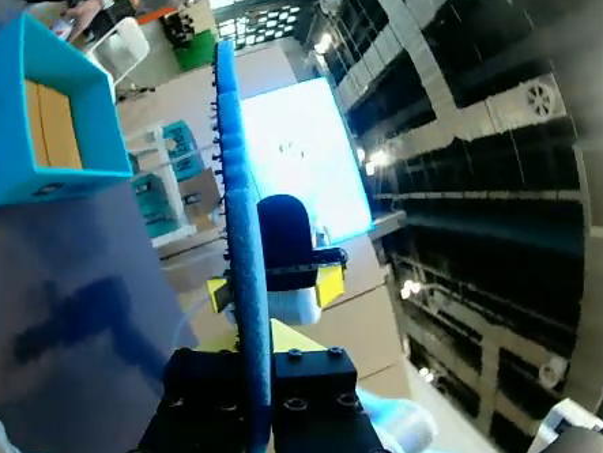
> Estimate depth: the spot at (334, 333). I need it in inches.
Around 88.1 inches.
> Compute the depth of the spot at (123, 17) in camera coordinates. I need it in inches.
The depth is 75.9 inches.
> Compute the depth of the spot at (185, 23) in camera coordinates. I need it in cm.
About 541.4 centimeters from the camera.
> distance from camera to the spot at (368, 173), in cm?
The depth is 745.4 centimeters.
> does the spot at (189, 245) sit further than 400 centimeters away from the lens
no
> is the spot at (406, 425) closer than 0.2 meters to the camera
no
